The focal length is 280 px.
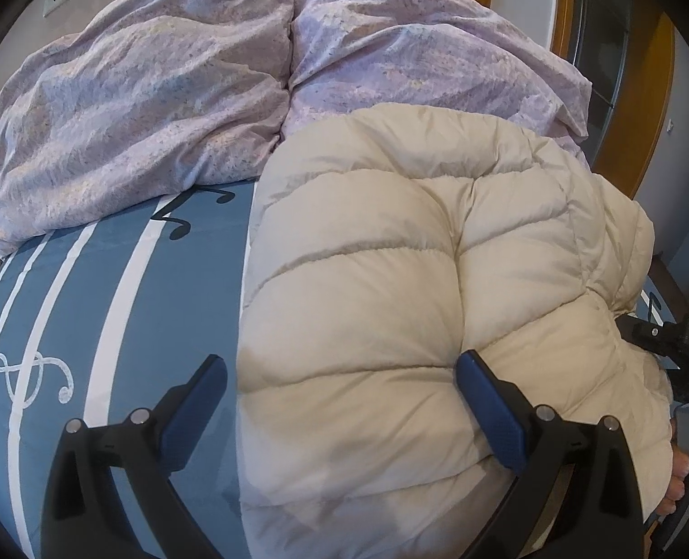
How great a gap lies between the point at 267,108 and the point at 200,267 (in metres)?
0.213

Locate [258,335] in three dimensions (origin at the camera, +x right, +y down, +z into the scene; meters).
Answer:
(-0.033, 0.021, 0.103)

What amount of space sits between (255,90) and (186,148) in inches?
4.25

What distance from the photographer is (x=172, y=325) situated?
0.177 meters

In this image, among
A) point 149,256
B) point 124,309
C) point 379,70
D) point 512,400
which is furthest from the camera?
point 379,70

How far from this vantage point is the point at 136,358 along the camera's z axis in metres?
0.155

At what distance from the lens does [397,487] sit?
7.2 centimetres

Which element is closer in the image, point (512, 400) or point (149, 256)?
point (512, 400)

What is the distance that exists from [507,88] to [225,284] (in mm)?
396

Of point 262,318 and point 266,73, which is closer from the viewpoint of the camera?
point 262,318

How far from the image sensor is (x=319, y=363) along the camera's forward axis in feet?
0.298

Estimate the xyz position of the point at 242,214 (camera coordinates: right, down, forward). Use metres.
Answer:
(-0.107, -0.068, 0.272)

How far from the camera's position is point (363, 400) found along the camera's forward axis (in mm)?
84

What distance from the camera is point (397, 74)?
0.834 ft

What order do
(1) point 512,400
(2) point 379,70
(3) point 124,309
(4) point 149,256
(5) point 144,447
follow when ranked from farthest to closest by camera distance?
(2) point 379,70
(4) point 149,256
(3) point 124,309
(1) point 512,400
(5) point 144,447

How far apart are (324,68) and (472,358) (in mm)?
348

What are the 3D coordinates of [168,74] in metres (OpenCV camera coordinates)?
(-0.201, -0.236, 0.204)

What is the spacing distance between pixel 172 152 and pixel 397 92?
26.8 cm

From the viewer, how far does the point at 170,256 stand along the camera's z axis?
22.5 cm

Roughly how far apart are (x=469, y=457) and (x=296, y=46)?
420 mm

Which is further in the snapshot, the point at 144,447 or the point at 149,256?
the point at 149,256

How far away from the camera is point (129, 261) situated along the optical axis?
218 millimetres

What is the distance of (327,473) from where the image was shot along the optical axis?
70 mm
